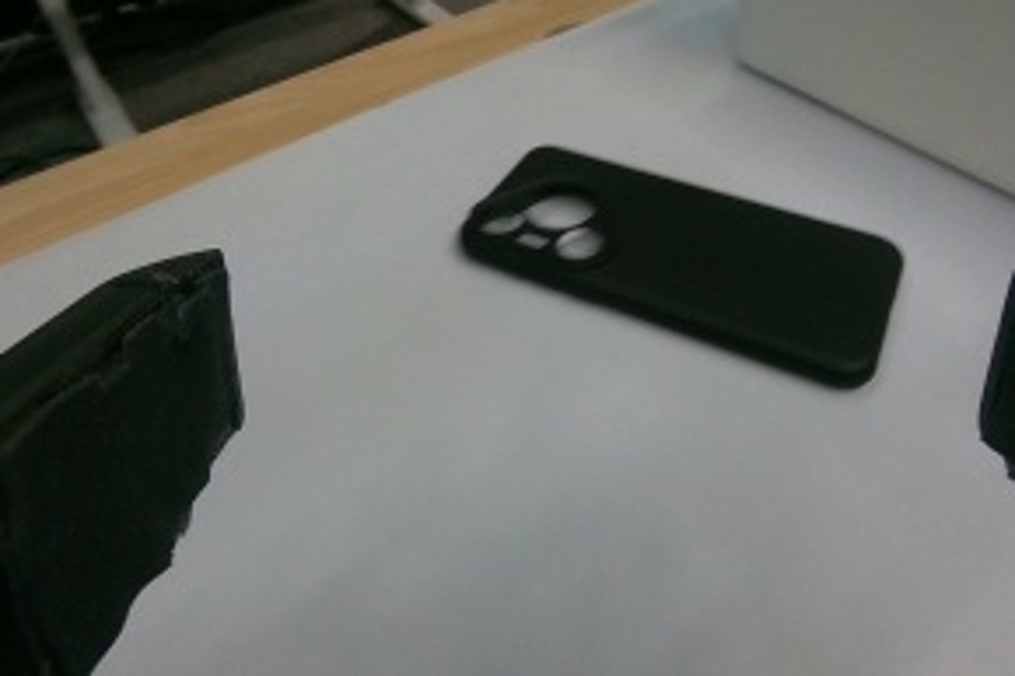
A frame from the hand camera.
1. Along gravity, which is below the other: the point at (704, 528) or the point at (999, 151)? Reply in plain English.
The point at (704, 528) is lower.
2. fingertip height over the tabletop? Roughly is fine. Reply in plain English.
I'd estimate 13 cm.
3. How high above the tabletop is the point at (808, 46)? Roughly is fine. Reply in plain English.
It's 3 cm up.
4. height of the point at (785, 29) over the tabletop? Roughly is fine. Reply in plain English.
Its height is 3 cm.
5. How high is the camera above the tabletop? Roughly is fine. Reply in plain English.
The camera is at 21 cm.
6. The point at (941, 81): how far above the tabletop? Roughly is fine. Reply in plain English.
It's 4 cm up.
